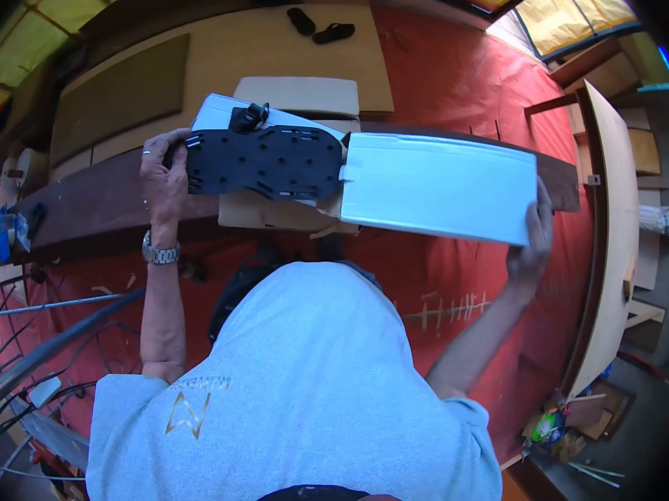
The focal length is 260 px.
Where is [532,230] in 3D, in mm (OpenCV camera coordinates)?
(292, -30, 294)

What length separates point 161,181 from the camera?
27.6cm

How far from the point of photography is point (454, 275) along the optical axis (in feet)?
5.231

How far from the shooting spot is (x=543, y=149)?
5.042ft

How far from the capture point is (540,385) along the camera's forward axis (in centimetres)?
194.1

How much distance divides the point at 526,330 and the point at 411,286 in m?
1.306

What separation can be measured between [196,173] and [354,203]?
25.9 centimetres

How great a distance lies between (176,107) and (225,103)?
39.82 inches

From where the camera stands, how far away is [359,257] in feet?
4.791

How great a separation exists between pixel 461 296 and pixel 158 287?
1786 mm

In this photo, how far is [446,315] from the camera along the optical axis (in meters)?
1.636

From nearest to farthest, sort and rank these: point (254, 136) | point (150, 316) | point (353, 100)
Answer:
point (150, 316) → point (254, 136) → point (353, 100)

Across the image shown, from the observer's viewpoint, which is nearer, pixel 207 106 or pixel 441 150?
pixel 441 150

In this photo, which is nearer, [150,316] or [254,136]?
[150,316]

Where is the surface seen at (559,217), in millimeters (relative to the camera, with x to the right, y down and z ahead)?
(2100, -320, 1677)

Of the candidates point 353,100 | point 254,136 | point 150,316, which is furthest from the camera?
point 353,100

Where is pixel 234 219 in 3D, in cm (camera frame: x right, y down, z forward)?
(-19.0, -6.0, 46.3)

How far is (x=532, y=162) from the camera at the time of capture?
303 mm

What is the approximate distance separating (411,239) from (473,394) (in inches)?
63.29

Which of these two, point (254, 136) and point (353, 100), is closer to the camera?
point (254, 136)

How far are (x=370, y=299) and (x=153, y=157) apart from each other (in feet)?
1.242

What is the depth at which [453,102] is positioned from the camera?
1.457 meters

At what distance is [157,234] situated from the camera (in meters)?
0.293
